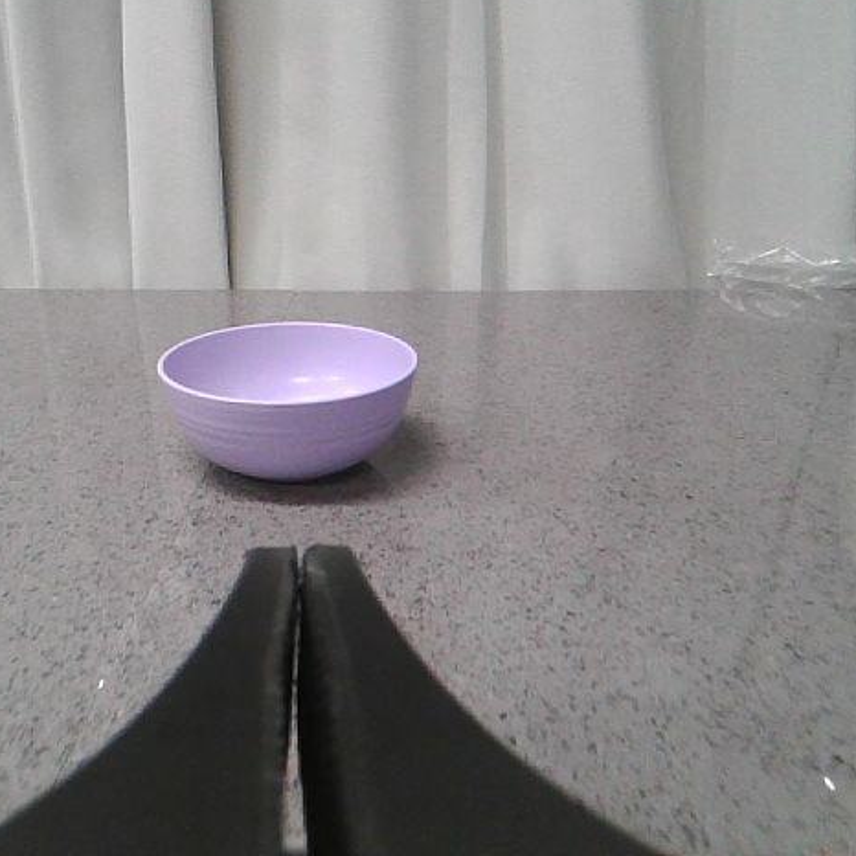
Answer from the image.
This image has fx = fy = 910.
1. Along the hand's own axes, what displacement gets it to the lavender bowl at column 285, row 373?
left: 0.4 cm, then down: 11.0 cm, then forward: 38.8 cm
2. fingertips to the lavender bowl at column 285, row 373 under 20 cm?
no
